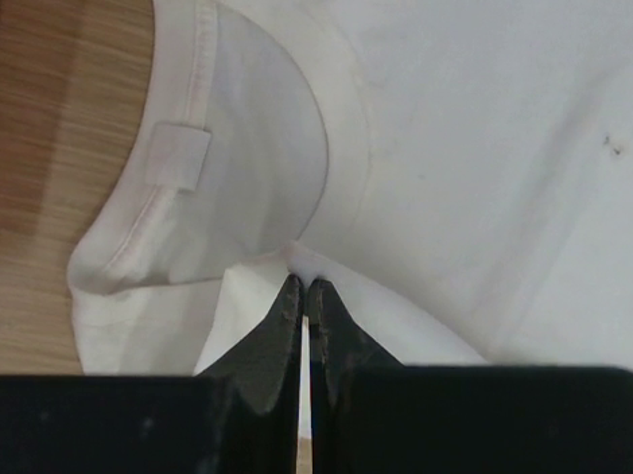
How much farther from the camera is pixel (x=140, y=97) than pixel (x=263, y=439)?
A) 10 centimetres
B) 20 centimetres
B)
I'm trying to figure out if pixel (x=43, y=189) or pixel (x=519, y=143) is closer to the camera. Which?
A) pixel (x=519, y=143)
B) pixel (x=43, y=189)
B)
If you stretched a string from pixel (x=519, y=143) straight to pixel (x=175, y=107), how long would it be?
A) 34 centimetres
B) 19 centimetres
B)
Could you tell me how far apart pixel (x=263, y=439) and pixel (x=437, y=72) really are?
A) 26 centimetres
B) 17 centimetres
A)
